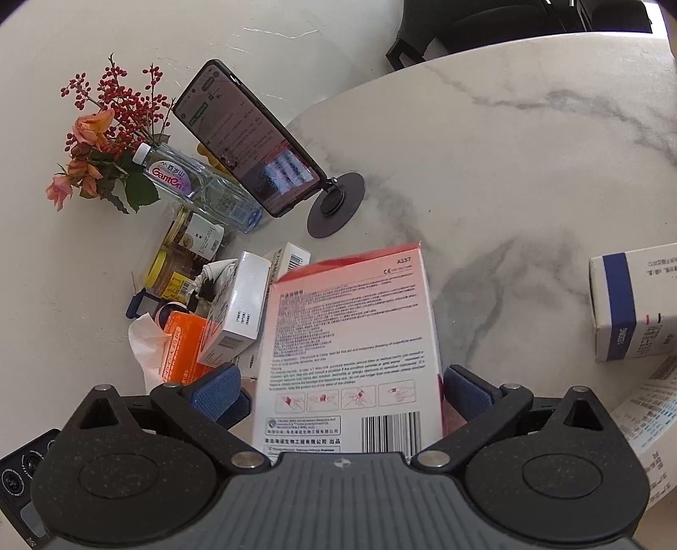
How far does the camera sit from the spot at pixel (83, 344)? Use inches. The depth is 18.5 inches.
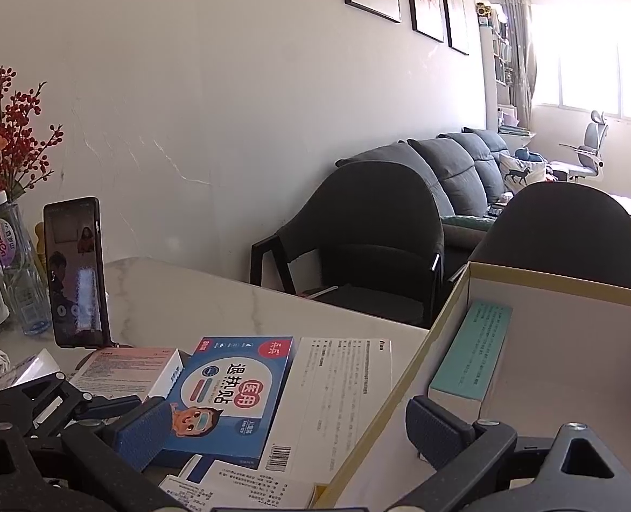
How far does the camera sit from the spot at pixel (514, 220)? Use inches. The depth is 34.7 inches.
